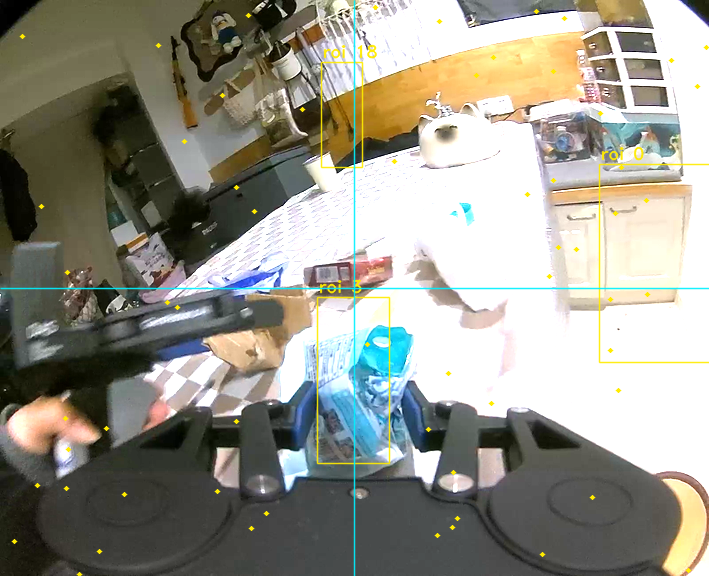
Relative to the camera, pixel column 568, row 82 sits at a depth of 40.5 in.
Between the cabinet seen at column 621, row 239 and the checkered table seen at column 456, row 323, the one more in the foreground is the checkered table.
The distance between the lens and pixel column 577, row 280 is 42.0 in.
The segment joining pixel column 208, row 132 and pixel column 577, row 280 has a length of 100.7 in.
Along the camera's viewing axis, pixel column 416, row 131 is 58.0 in out.
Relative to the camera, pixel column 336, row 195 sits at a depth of 31.7 in.
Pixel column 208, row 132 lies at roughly 81.7 in from the camera.
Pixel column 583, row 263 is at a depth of 40.1 in.
